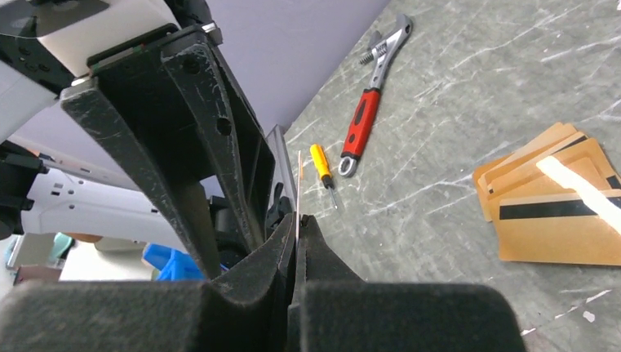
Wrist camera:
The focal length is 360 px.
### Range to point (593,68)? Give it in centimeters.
roughly 30 cm

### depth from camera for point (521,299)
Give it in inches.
roughly 11 in

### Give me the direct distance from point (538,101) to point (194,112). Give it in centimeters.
roughly 31 cm

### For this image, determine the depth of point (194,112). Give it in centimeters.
roughly 18 cm

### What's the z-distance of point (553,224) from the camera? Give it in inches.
roughly 11 in

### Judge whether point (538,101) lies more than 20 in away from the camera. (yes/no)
no

